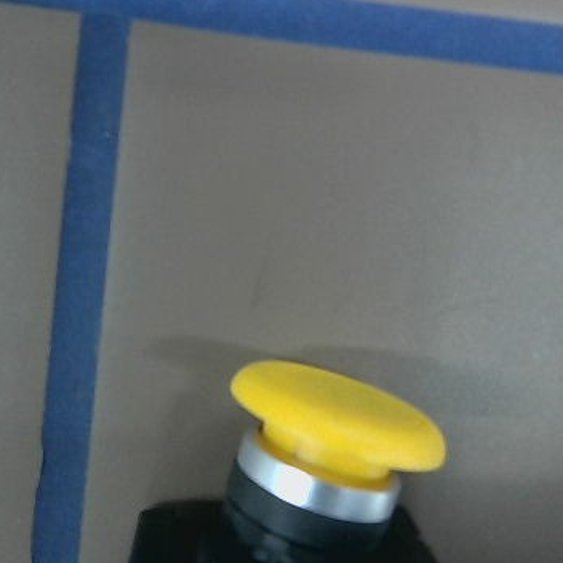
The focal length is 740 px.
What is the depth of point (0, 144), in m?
0.152
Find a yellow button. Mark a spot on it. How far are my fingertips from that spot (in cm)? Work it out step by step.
Where the fingertips would meet: pixel (271, 552), depth ≈ 16.0 cm
Yellow button: pixel (335, 426), depth ≈ 12.9 cm
Forward = object depth - fingertip depth = 12.9 - 16.0 = -3.1 cm
Right of the fingertips ≈ 0.9 cm
Down from the fingertips ≈ -3.3 cm
Distance = sqrt(forward^2 + right^2 + down^2) = sqrt((-3.1)^2 + 0.9^2 + (-3.3)^2) = 4.6 cm
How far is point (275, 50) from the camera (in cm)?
15.3
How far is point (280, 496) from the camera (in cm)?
12.8
